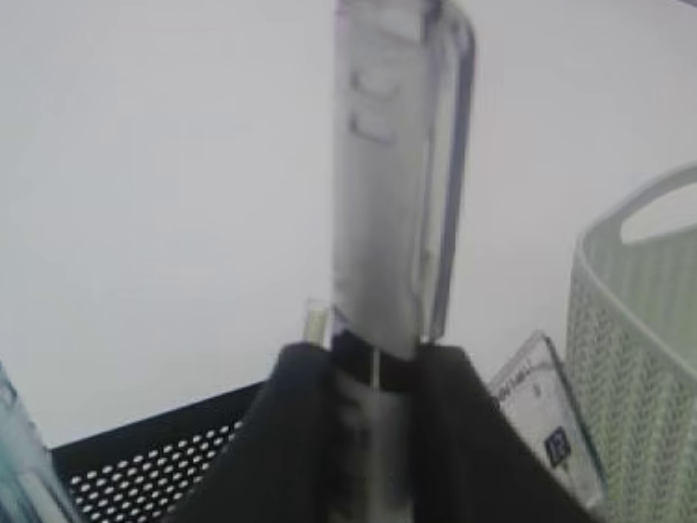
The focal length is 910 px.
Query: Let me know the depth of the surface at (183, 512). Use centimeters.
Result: 8.3 centimeters.
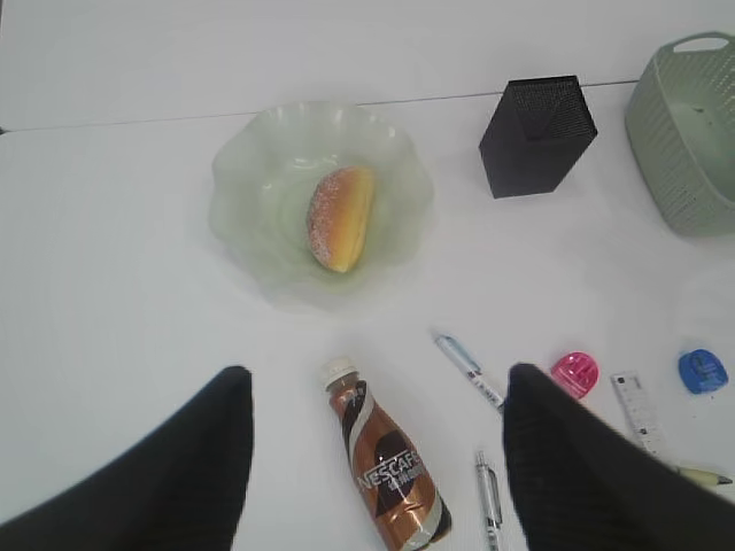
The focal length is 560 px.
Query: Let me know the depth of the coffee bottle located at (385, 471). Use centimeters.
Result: 45.2 centimeters.
